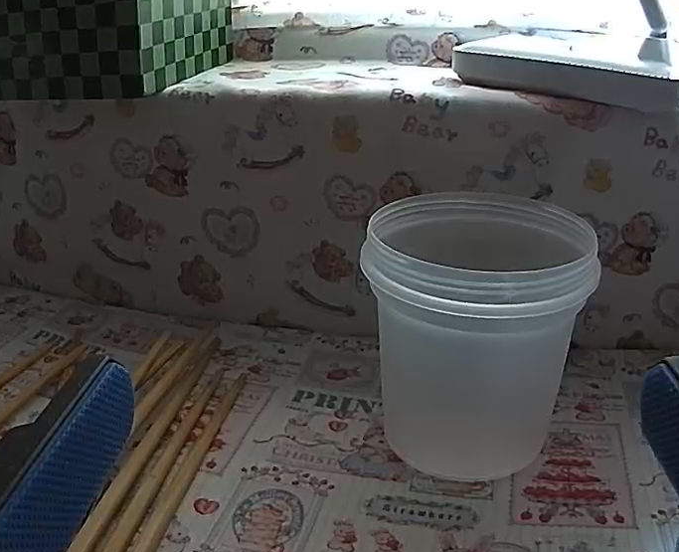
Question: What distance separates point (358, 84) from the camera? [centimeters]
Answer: Estimated at 32.2 centimeters.

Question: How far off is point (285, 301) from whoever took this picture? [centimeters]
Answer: I'd estimate 36.5 centimeters.

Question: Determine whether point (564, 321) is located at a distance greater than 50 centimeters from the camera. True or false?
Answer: False

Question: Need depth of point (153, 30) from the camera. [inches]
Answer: I'd estimate 11.8 inches.

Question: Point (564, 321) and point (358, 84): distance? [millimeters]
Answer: Best guess: 177 millimeters.

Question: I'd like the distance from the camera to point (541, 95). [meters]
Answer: I'd estimate 0.293 meters.

